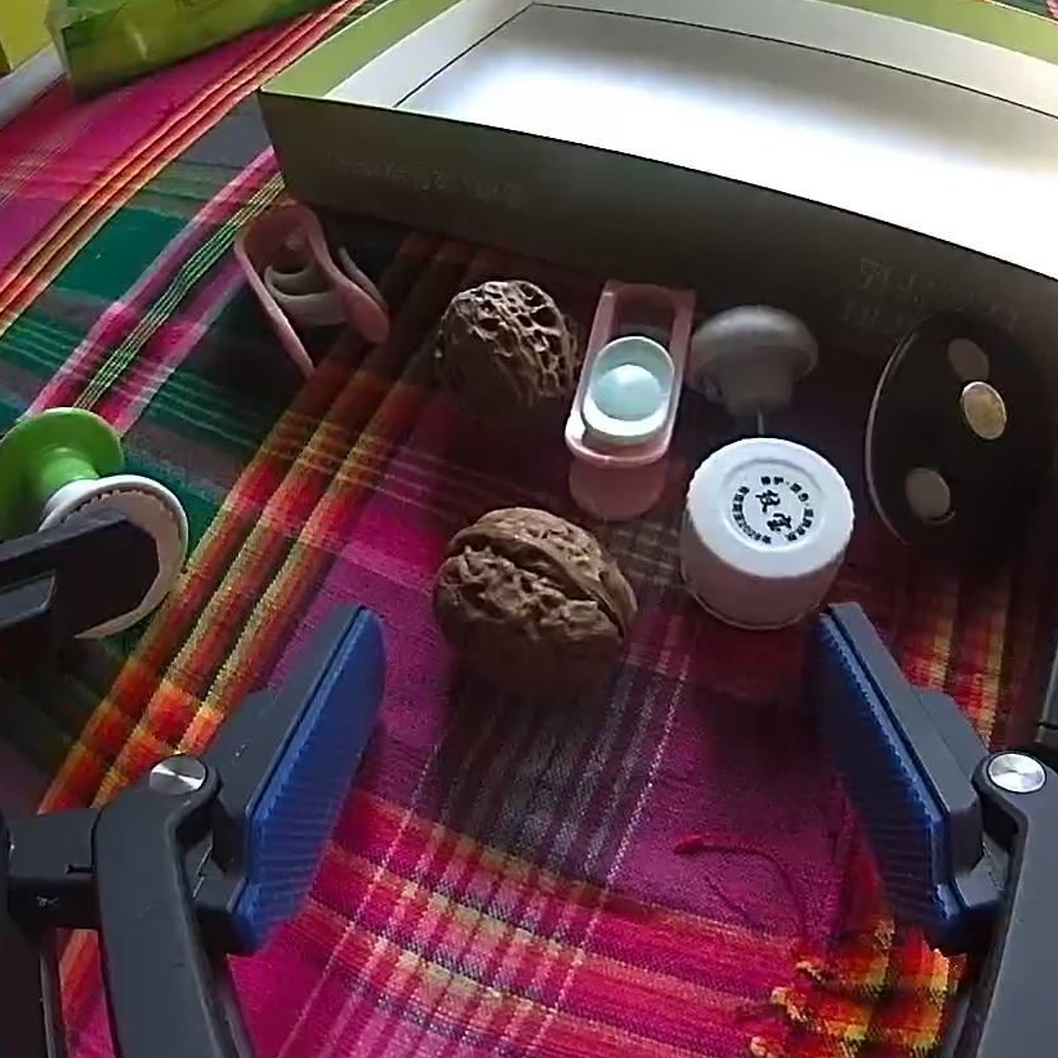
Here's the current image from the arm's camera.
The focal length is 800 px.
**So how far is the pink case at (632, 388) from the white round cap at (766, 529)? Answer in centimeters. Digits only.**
3.3

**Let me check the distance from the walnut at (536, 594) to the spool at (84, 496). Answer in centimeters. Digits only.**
7.8

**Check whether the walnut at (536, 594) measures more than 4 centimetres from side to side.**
no

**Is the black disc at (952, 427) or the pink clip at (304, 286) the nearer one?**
black disc

